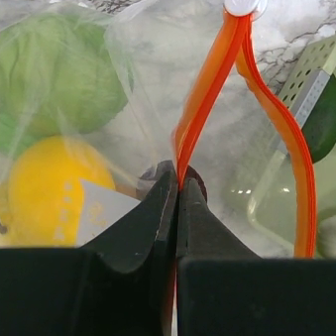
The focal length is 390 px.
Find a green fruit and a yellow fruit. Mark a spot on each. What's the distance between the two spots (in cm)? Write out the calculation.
Green fruit: at (53, 79), depth ≈ 30.9 cm
Yellow fruit: at (57, 193), depth ≈ 24.2 cm
Difference across the image ≈ 8.6 cm
Depth difference = 30.9 − 24.2 = 6.7 cm
Straight-line distance = √(difference across the image² + depth difference²) = √(8.6² + 6.7²) = 10.9 cm
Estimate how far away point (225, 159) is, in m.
0.395
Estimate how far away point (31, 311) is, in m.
0.030
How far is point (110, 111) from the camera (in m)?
0.334
